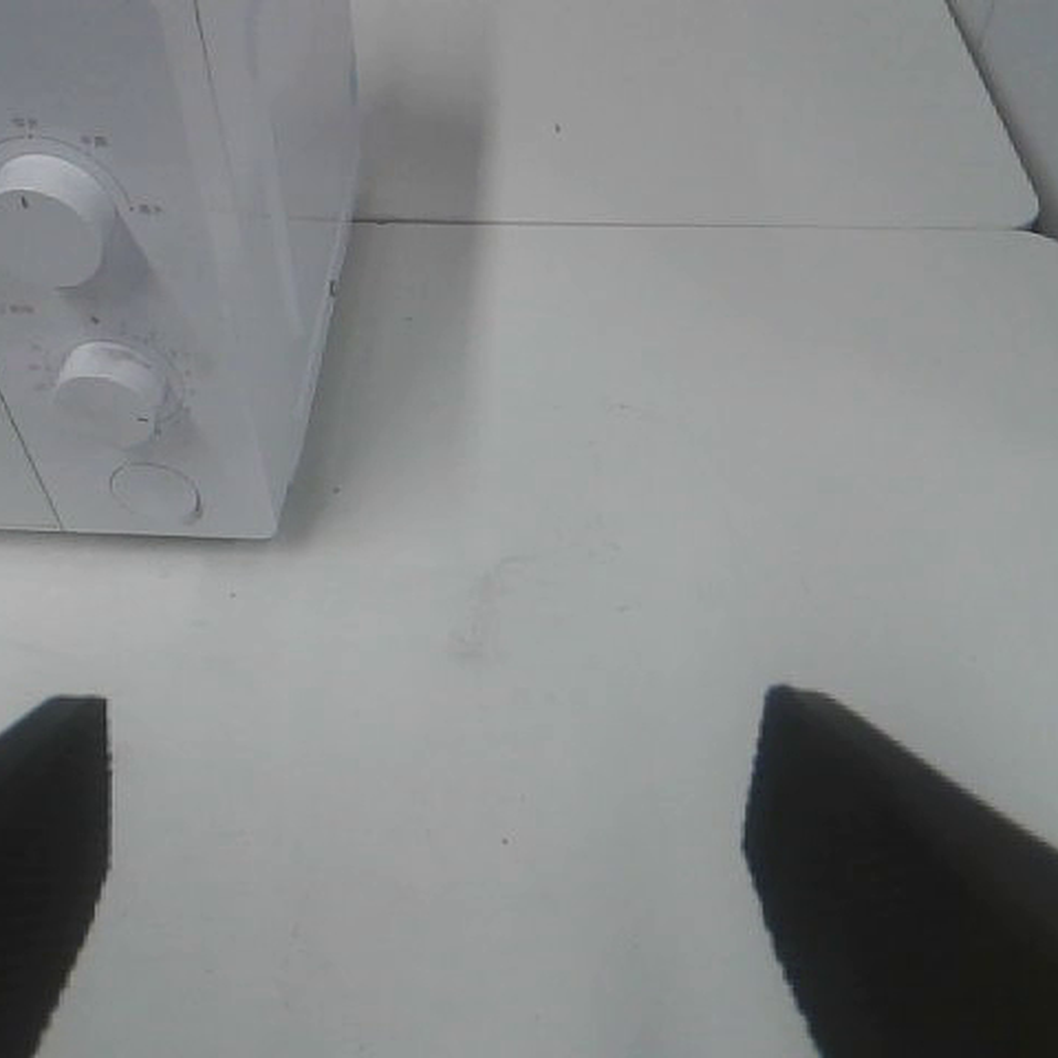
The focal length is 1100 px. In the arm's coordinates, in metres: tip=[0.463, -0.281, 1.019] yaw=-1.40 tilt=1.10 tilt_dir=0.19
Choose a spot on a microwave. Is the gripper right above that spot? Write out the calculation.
Microwave: pixel (36, 232)
Where the gripper would land: below the image
Offset right in the image ≈ -0.115 m
Offset up in the image ≈ 0.219 m
Image right, in the arm's axes = (cos(yaw), sin(yaw)) = (cos(-1.40), sin(-1.40)) = (0.170, -0.985)
Image up, in the arm's axes = (-sin(yaw), cos(yaw)) = (0.985, 0.170)
Move = offset right × image right + offset up × image up = -0.115 × (0.170, -0.985) + 0.219 × (0.985, 0.170) = (0.196, 0.151) m
New position = tip + move = (0.463, -0.281) + (0.196, 0.151) = (0.659, -0.130) m
Distance to move = √(0.196² + 0.151²) = 0.247 m
Lined up (within 0.02 m)? 0.247 ≥ 0.02, so no
